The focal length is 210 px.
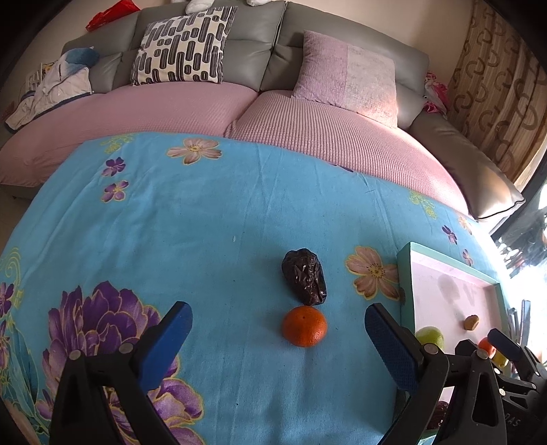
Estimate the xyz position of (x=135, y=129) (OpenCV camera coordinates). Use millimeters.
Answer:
(-310, -217, 368)

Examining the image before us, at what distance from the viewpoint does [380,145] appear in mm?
471

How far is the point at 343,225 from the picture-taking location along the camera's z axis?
0.265 meters

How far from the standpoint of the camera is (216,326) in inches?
6.13

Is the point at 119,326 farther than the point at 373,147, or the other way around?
the point at 373,147

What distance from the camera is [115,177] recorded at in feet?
0.788

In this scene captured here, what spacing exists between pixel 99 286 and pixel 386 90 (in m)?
0.925

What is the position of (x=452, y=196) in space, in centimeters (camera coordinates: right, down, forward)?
(52.4, -9.3, 45.2)

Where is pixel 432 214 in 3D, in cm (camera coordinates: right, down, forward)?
(32.4, -2.5, 34.2)

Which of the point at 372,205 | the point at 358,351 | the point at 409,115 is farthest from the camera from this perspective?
the point at 409,115

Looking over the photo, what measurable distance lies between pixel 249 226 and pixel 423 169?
523 millimetres

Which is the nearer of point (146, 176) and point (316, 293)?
point (316, 293)

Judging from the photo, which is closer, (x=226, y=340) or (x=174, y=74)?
(x=226, y=340)

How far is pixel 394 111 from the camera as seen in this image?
0.620m

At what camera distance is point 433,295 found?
21.1cm

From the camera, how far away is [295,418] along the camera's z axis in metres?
0.112

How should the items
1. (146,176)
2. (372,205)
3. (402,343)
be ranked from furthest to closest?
(372,205) → (146,176) → (402,343)

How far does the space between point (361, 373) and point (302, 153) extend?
0.346 meters

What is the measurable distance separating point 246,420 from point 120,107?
2.351ft

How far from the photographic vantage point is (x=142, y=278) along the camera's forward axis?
6.59 inches

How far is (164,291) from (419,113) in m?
1.182

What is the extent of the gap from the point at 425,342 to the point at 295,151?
37.4cm

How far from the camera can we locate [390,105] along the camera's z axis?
0.607 metres
